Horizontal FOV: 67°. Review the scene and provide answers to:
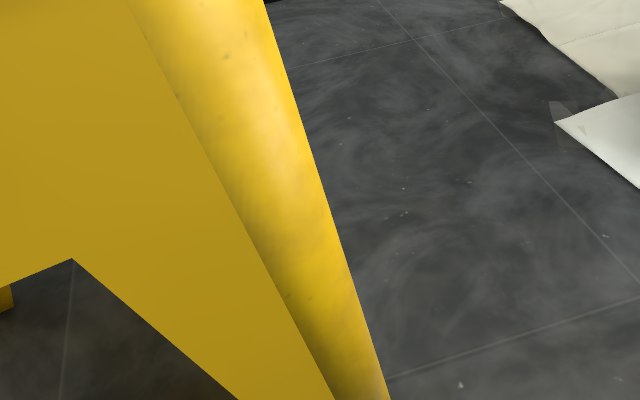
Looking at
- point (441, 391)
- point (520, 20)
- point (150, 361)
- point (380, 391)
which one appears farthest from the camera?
point (520, 20)

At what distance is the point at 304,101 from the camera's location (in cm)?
81.0

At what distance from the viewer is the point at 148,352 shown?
0.51 m

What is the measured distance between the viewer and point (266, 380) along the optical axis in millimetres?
263

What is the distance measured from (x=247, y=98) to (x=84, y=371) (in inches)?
17.75

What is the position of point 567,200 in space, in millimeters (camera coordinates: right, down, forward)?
(305, 1, 600)

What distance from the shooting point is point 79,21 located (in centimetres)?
13.4

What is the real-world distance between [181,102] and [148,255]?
0.06 metres

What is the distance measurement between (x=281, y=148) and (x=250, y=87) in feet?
0.10

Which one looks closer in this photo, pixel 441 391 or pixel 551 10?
pixel 441 391

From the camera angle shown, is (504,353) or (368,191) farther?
(368,191)

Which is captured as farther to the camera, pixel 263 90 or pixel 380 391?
pixel 380 391

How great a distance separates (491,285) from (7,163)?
0.48 meters

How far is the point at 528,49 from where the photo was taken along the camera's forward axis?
0.85 meters

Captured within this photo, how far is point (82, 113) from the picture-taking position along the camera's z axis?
14.7 centimetres

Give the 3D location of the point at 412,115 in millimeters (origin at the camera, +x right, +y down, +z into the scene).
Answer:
(143, -131, 753)

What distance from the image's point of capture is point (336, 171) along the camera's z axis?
680 mm

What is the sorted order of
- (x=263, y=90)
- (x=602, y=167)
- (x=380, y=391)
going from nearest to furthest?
(x=263, y=90) < (x=380, y=391) < (x=602, y=167)

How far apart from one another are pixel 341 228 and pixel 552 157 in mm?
306

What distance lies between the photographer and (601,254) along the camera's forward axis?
53.9 centimetres

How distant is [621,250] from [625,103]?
28.6 centimetres

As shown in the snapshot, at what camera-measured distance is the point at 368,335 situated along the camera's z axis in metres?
0.30

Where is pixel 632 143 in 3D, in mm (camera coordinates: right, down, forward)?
(422, -76, 657)
